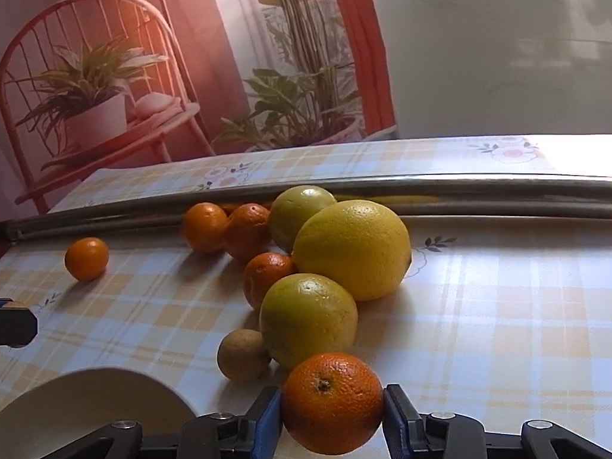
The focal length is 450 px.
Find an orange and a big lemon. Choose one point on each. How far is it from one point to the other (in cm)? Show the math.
Orange: pixel (330, 403), depth: about 12.9 cm
Big lemon: pixel (354, 242), depth: about 22.1 cm
Gap across the image: about 5.8 cm
Depth gap = 22.1 - 12.9 = 9.2 cm
Straight-line distance = sqrt(gap across the image^2 + depth gap^2) = sqrt(5.8^2 + 9.2^2) = 10.9 cm
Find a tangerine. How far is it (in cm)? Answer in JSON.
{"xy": [86, 255], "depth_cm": 33.5}
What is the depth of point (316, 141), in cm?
107.7
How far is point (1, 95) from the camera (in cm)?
66.8
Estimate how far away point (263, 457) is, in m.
0.102
